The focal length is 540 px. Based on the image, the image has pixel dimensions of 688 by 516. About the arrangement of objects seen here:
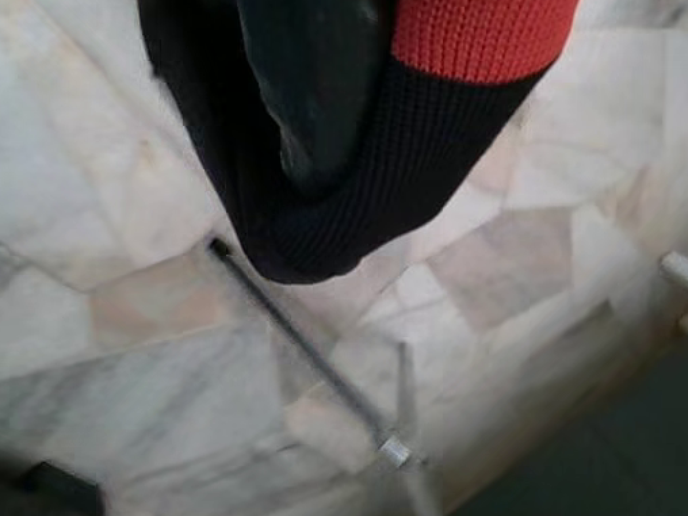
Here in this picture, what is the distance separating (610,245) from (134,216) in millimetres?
851

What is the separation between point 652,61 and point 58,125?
2.857 feet

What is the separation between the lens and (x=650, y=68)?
2.819 feet

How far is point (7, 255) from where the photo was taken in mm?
691

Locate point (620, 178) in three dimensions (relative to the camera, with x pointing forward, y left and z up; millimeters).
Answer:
(958, -496, 143)

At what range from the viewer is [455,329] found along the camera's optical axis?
1.021 metres

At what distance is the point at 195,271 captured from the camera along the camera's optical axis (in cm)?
79.1

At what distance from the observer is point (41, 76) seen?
0.598 meters

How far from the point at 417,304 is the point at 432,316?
1.85 inches

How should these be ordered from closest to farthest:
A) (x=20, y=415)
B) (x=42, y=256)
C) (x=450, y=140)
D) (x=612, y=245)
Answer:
(x=450, y=140) < (x=42, y=256) < (x=20, y=415) < (x=612, y=245)

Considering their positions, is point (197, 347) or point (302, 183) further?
point (197, 347)

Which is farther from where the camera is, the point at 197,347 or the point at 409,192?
the point at 197,347

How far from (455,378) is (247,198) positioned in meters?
1.066

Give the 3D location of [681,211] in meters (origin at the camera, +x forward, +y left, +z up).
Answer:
(1.054, -0.668, 0.091)

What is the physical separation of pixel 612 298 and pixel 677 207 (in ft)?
0.720

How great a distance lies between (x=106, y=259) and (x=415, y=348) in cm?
55.4

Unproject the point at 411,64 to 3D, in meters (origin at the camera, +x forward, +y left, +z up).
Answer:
(0.062, -0.008, 0.022)

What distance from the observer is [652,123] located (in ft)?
3.013

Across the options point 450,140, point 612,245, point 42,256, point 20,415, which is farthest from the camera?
point 612,245

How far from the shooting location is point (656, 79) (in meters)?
0.874

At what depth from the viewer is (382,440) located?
64.2cm

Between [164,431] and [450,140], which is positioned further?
[164,431]

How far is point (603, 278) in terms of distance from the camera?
1080 millimetres
